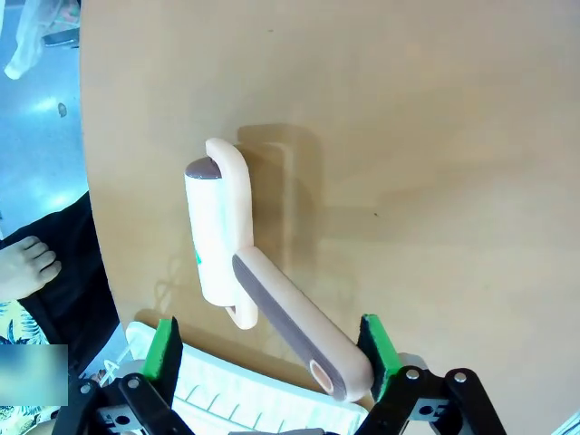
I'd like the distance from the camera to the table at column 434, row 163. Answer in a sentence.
The camera is separated from the table at column 434, row 163 by 6.8 in.
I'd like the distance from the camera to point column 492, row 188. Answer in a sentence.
The camera is separated from point column 492, row 188 by 6.5 in.
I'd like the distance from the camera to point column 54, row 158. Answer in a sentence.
The camera is separated from point column 54, row 158 by 55.7 in.
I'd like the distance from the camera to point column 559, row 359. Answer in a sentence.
The camera is separated from point column 559, row 359 by 7.9 in.
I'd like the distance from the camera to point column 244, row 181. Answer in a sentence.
The camera is separated from point column 244, row 181 by 7.1 in.
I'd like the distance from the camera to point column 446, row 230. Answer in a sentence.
The camera is separated from point column 446, row 230 by 7.5 in.
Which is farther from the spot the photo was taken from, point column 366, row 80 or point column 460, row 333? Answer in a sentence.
Of point column 366, row 80 and point column 460, row 333, the one farther from the camera is point column 460, row 333.
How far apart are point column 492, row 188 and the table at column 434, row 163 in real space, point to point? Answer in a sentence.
The vector from point column 492, row 188 to the table at column 434, row 163 has a length of 1.5 in.
